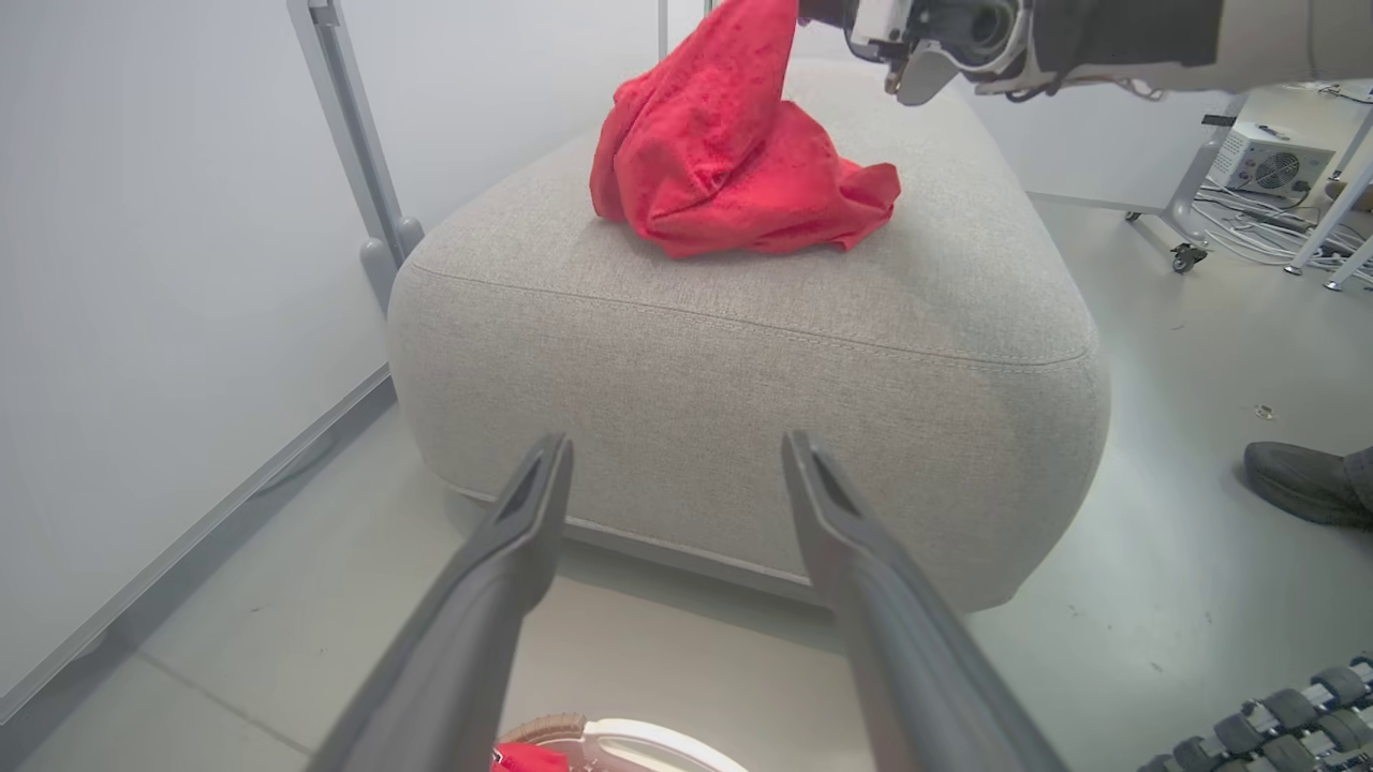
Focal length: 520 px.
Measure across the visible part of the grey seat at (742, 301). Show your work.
True size: about 50.6 cm
Opposite edges: (445, 221), (1110, 401)
Size in pixels = sqrt((1110 - 445)^2 + (401 - 221)^2) = 689 px
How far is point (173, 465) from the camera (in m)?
0.490
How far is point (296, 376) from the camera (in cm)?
60.7
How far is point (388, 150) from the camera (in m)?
0.669
